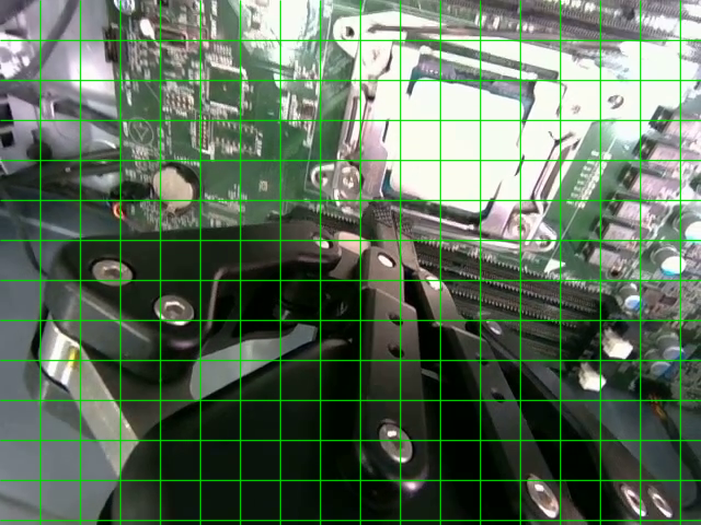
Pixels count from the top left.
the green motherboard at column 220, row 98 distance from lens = 6.9 inches
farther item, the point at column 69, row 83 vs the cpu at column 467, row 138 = The point at column 69, row 83
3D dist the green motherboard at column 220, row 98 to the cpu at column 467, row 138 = 3.9 inches
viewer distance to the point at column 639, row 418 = 7.5 inches
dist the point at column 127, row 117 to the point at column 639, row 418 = 10.4 inches
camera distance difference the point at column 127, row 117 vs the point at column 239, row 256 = 3.9 inches
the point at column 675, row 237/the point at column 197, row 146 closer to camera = The point at column 675, row 237
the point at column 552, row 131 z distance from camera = 5.9 inches
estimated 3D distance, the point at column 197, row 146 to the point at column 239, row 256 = 4.6 inches
